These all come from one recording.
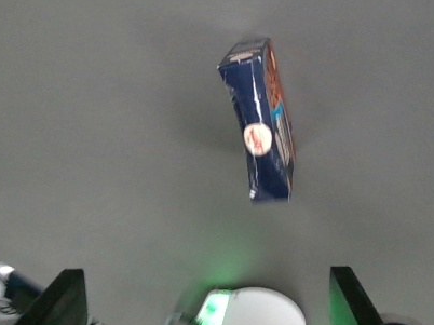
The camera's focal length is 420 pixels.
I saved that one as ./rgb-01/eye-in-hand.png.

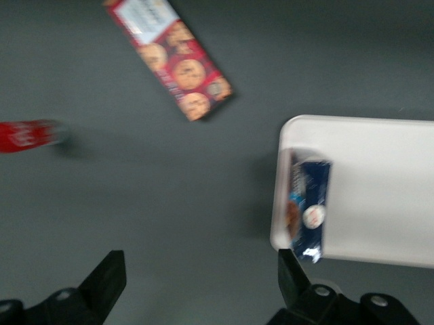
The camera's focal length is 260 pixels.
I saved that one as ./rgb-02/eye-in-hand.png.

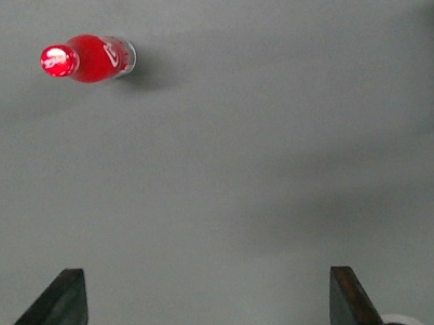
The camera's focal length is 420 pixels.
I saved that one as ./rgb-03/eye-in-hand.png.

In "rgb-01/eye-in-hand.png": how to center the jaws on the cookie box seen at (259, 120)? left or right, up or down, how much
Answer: 35 millimeters right; 30 millimeters up
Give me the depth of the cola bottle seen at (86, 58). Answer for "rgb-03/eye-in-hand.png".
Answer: about 371 millimeters
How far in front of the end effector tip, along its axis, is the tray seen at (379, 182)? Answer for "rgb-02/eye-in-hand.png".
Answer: about 294 millimeters
